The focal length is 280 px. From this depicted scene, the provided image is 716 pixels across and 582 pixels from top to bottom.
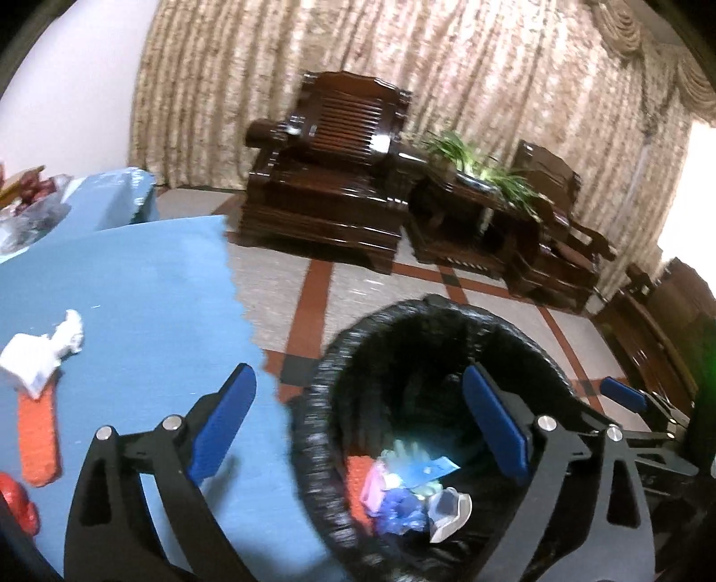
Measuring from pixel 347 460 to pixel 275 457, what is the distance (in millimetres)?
188

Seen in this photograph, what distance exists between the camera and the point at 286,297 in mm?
1071

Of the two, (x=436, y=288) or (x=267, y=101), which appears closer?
(x=436, y=288)

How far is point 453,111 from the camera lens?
1516 millimetres

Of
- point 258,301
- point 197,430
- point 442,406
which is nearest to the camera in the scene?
point 197,430

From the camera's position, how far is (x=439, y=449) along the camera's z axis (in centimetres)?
40.1

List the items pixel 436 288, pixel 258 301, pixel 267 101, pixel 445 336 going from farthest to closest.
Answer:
pixel 267 101, pixel 436 288, pixel 258 301, pixel 445 336

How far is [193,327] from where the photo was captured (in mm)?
253

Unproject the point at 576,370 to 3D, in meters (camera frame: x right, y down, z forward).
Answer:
(1.175, 0.412, 1.110)

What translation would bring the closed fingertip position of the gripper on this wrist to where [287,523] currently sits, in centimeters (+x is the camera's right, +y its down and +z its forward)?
(-5.1, 12.5, 0.7)

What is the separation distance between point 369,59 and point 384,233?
4.156 feet

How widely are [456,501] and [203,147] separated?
2.38m

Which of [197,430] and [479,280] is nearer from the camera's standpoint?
[197,430]

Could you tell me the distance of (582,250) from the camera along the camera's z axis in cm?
157.9

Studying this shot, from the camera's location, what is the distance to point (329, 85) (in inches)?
53.33

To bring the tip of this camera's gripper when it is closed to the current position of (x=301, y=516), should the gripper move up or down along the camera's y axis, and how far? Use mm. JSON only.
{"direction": "down", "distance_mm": 122}

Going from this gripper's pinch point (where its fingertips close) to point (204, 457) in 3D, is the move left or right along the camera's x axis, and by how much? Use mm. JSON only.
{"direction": "left", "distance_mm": 47}

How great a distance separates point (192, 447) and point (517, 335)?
367mm

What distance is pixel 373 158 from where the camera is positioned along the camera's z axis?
1556 millimetres

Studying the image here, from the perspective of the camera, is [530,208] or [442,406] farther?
[530,208]

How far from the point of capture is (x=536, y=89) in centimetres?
133.7

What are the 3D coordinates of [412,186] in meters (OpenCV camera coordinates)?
(0.247, -0.509, 1.216)

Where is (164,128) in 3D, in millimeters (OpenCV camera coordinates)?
(-1571, -1327, 1479)

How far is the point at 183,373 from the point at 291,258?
112.3cm

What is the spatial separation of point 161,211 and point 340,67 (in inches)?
59.89

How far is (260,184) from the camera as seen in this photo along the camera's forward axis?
111.7 centimetres

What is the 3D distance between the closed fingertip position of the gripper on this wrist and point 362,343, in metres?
0.13
